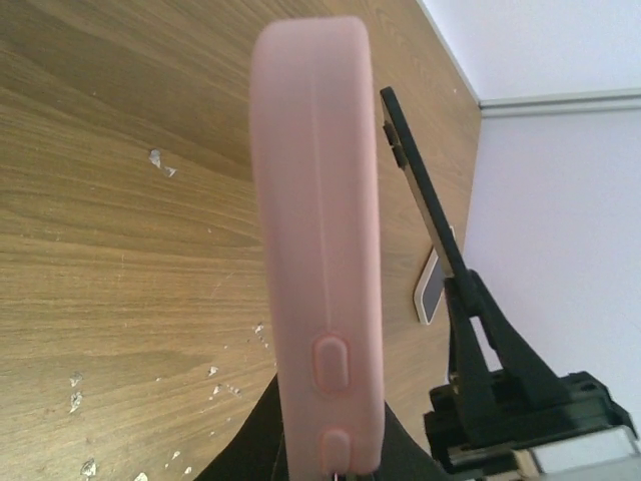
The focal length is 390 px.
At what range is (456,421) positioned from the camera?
0.231 m

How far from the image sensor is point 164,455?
23.1 cm

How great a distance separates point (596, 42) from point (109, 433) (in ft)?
2.280

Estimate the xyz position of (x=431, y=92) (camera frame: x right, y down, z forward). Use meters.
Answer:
(0.145, -0.197, 0.507)

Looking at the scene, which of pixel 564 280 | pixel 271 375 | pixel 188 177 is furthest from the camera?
pixel 564 280

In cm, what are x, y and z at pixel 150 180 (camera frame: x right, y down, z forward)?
(-8.8, -3.3, 20.4)

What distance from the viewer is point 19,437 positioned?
16.8cm

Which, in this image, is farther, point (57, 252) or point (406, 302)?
point (406, 302)

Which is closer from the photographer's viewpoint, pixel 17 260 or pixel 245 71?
pixel 17 260

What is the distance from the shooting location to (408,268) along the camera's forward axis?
0.513 metres

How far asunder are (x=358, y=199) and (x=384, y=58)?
0.400 meters

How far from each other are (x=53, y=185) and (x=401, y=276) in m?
0.401

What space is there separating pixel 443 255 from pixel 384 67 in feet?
0.831

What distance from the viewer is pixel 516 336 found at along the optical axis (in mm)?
210

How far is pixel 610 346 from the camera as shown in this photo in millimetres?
647

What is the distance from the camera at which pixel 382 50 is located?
38.9 centimetres

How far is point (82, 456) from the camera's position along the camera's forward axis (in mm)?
191

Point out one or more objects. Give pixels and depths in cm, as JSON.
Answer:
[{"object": "pink phone case", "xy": [321, 220], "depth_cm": 4.5}]
